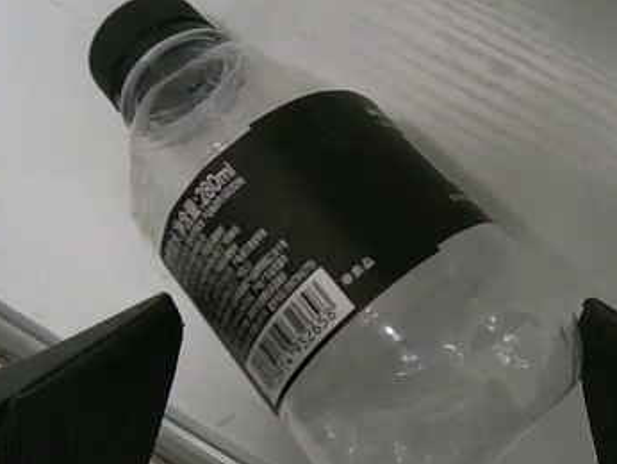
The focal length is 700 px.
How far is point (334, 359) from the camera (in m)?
0.124
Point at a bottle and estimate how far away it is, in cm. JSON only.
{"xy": [384, 316], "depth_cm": 12.4}
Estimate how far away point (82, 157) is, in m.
0.202
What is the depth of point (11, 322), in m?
0.217
